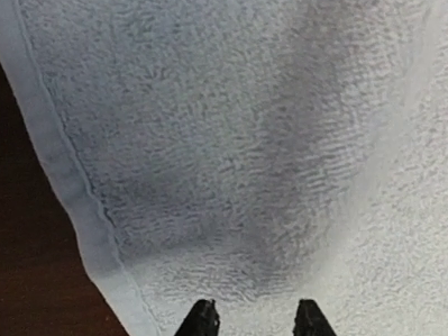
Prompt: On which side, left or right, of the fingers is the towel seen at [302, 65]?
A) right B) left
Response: A) right

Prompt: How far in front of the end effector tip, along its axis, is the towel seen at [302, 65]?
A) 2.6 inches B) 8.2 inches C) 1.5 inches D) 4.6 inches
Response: C) 1.5 inches

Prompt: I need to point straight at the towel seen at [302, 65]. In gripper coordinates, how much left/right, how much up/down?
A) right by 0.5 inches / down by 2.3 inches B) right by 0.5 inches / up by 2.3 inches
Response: B) right by 0.5 inches / up by 2.3 inches

